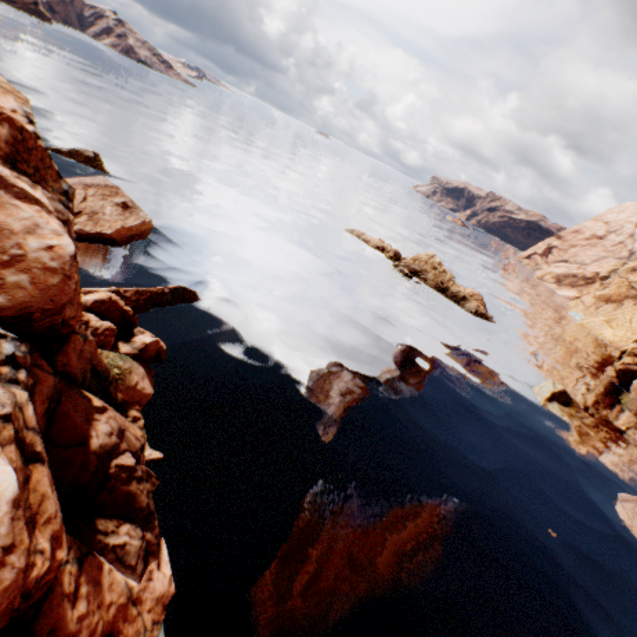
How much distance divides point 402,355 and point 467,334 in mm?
11461

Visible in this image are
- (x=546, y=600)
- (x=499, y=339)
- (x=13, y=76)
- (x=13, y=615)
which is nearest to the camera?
(x=13, y=615)

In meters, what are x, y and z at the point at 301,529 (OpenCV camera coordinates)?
(-0.42, 5.12, 11.23)

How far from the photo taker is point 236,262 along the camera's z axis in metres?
24.6

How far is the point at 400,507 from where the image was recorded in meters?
13.6

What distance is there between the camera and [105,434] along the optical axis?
8645mm

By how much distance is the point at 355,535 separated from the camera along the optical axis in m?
11.9

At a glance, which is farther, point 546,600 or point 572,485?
point 572,485

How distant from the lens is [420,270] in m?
42.4

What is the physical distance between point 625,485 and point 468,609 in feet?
52.1

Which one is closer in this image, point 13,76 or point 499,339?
point 499,339

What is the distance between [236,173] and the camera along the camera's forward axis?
4707 cm

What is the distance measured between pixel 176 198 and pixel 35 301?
24973 mm

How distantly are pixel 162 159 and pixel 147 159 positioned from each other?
245 cm

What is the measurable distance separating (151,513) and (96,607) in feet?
7.91

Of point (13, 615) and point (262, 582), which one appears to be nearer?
point (13, 615)

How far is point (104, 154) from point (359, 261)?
21.3 meters

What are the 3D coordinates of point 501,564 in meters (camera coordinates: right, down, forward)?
(5.37, 7.12, 13.55)

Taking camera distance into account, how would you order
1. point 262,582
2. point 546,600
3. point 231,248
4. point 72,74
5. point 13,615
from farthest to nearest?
1. point 72,74
2. point 231,248
3. point 546,600
4. point 262,582
5. point 13,615

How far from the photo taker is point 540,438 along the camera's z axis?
22.9 m

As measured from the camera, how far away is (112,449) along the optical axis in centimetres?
878

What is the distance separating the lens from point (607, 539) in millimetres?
17497

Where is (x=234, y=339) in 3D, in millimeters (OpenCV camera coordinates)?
(-3261, 776, 17322)
